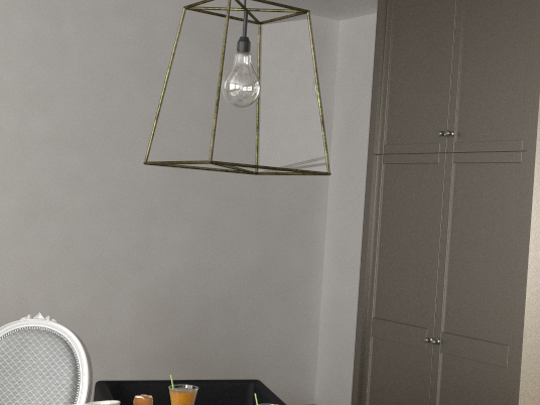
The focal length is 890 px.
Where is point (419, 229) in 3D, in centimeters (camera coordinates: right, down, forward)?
(69, 12, 407)

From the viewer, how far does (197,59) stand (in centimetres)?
500

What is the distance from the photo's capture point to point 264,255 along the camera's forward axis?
5.27m

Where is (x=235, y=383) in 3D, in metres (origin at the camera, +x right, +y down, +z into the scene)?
(-0.12, 0.62, 3.06)

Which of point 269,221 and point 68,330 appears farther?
point 269,221

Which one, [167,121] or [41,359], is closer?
[41,359]

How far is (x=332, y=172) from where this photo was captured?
5.49 meters

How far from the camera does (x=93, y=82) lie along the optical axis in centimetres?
467

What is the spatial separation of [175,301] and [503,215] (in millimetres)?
2040

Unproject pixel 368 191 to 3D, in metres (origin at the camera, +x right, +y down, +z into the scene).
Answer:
(0.48, -0.05, 4.35)

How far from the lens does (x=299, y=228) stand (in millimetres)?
5405

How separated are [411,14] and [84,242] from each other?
2.01m

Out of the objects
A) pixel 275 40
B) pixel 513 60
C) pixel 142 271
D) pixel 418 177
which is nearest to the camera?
pixel 275 40

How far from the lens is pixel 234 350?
5.18m

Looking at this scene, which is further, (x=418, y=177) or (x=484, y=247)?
(x=418, y=177)

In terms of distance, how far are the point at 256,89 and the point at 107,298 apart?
297 centimetres

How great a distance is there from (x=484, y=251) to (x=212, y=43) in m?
2.10

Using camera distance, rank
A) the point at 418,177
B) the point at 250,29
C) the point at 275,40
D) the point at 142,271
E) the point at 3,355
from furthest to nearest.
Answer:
the point at 250,29, the point at 142,271, the point at 418,177, the point at 3,355, the point at 275,40

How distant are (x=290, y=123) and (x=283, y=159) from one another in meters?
0.09

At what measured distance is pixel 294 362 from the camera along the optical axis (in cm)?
541

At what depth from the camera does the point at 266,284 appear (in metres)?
5.29

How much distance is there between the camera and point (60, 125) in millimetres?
4580

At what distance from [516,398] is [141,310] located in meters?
2.16
